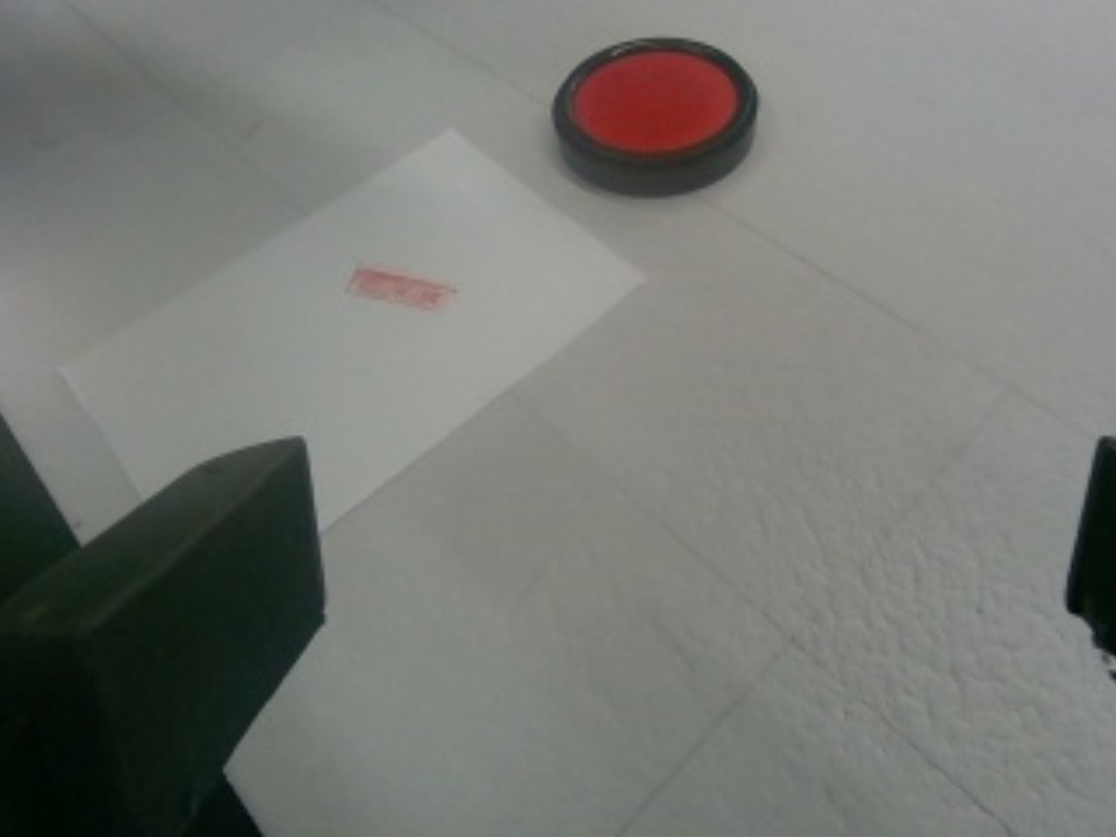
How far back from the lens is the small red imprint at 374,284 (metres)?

The depth is 0.236 metres.

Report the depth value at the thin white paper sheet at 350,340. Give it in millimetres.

I'd say 225 millimetres.

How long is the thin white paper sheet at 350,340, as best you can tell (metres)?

Looks like 0.146 metres.

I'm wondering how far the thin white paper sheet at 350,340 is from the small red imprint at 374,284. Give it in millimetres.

Around 22 millimetres, point to point.

